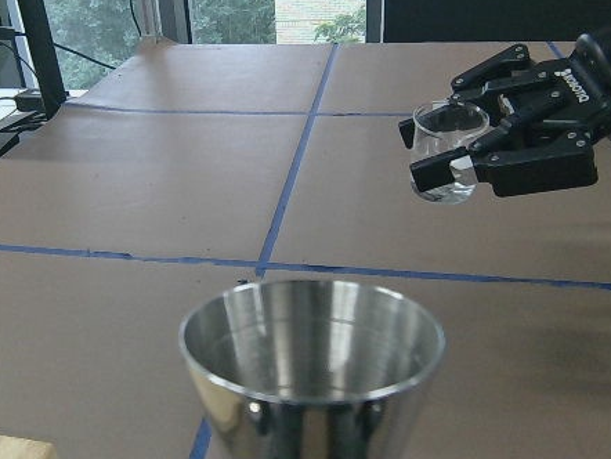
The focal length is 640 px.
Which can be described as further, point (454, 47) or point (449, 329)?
point (454, 47)

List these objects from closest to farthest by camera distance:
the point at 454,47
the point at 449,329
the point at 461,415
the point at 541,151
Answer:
the point at 541,151
the point at 461,415
the point at 449,329
the point at 454,47

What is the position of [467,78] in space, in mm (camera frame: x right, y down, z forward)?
(106, -99, 427)

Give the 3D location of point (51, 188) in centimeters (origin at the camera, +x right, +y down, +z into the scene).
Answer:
(-30.4, -4.9, 74.9)

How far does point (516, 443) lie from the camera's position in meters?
0.423

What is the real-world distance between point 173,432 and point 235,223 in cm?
28.0

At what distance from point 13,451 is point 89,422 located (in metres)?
0.055

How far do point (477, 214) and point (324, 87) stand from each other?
1.495ft

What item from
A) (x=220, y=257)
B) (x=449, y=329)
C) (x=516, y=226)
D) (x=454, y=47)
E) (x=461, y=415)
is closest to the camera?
(x=461, y=415)

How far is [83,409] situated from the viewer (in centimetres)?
44.7

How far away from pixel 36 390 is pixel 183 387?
4.27 inches

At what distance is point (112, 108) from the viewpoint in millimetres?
985

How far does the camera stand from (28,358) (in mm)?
493

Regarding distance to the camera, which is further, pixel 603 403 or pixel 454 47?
pixel 454 47

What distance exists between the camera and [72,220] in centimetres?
68.2

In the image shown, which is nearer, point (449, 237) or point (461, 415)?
point (461, 415)

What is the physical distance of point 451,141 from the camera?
397 millimetres

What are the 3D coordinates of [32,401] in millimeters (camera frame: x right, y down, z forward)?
(-197, 124, 454)

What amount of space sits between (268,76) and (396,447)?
94.2 cm

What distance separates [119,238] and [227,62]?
2.065ft

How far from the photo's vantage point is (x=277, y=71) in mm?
1131

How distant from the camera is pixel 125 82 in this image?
43.48 inches

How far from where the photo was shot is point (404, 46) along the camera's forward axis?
124.7 centimetres
